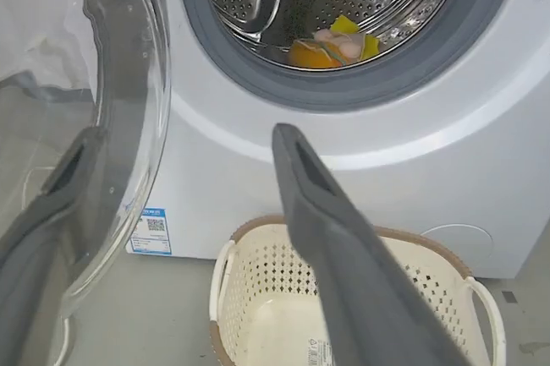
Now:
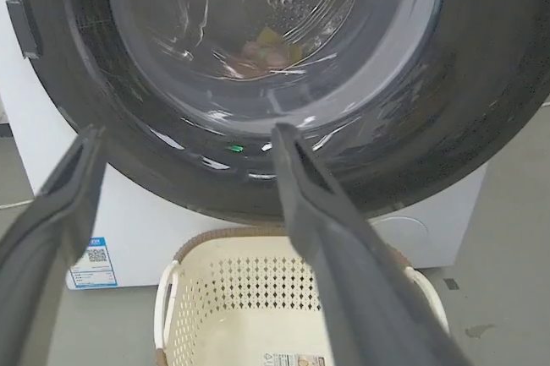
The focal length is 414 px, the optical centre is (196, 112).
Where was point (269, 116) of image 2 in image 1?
[341, 109]
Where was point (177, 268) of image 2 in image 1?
[233, 247]
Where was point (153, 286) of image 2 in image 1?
[210, 260]
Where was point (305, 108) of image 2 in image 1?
[381, 105]
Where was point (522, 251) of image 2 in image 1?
out of view
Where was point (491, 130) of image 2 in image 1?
moved
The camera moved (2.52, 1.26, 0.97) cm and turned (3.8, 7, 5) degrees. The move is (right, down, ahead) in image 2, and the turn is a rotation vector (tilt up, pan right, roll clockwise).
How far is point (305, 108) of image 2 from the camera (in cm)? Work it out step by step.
Match in image 1: (381, 105)
Lens distortion: small
Without the rotation = (381, 105) rotated by (-3.8, -7, -5) degrees = (323, 119)
Disparity in x = 323 - 305 = 18 px
Pixels from centre = 323 - 196 = 127 px
Depth = (focal length · move right - pixels from centre · move ahead) / disparity = (414 · 2.52 - 127 · 0.97) / 18 = (1043.28 - 123.19) / 18 = 920.09 / 18 = 51.1 cm
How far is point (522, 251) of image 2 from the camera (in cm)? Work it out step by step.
Match in image 1: out of view, so can't triangulate
Depth by eye ≈ 67.2 cm
